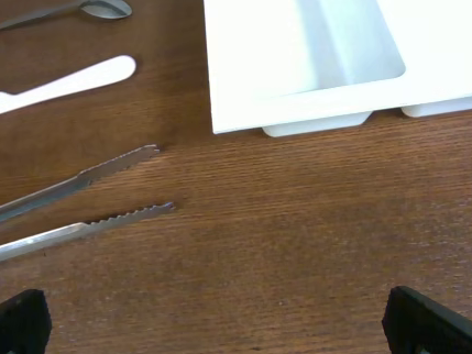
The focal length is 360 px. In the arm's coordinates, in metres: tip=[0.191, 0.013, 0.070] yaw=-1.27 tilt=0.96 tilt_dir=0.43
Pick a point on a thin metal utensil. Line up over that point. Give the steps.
Thin metal utensil: pixel (77, 230)
Where the gripper would land: (245, 334)
Error right in the image: about -0.095 m
Error up in the image: about 0.056 m
Image right, in the arm's axes = (cos(yaw), sin(yaw)) = (cos(-1.27), sin(-1.27)) = (0.296, -0.955)
Image up, in the arm's axes = (-sin(yaw), cos(yaw)) = (0.955, 0.296)
Move = error right * image right + error up * image up = -0.095 * (0.296, -0.955) + 0.056 * (0.955, 0.296) = (0.025, 0.107) m
New position = tip + move = (0.191, 0.013) + (0.025, 0.107) = (0.216, 0.120) m
Length of the move = sqrt(0.025^2 + 0.107^2) = 0.110 m
Lined up to begin with (within 0.02 m)? 0.110 >= 0.02, so no
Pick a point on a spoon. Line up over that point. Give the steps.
Spoon: pixel (103, 6)
Where the gripper would land: (245, 334)
Error right in the image: about -0.109 m
Error up in the image: about 0.246 m
Image right, in the arm's axes = (cos(yaw), sin(yaw)) = (cos(-1.27), sin(-1.27)) = (0.296, -0.955)
Image up, in the arm's axes = (-sin(yaw), cos(yaw)) = (0.955, 0.296)
Move = error right * image right + error up * image up = -0.109 * (0.296, -0.955) + 0.246 * (0.955, 0.296) = (0.203, 0.177) m
New position = tip + move = (0.191, 0.013) + (0.203, 0.177) = (0.394, 0.190) m
Length of the move = sqrt(0.203^2 + 0.177^2) = 0.269 m
Lined up to begin with (within 0.02 m)? 0.269 >= 0.02, so no
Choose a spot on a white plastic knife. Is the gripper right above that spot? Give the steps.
White plastic knife: pixel (109, 72)
Where the gripper would land: (245, 334)
Error right in the image: about -0.094 m
Error up in the image: about 0.174 m
Image right, in the arm's axes = (cos(yaw), sin(yaw)) = (cos(-1.27), sin(-1.27)) = (0.296, -0.955)
Image up, in the arm's axes = (-sin(yaw), cos(yaw)) = (0.955, 0.296)
Move = error right * image right + error up * image up = -0.094 * (0.296, -0.955) + 0.174 * (0.955, 0.296) = (0.138, 0.141) m
New position = tip + move = (0.191, 0.013) + (0.138, 0.141) = (0.329, 0.154) m
Length of the move = sqrt(0.138^2 + 0.141^2) = 0.197 m
Lined up (within 0.02 m)? 0.197 >= 0.02, so no
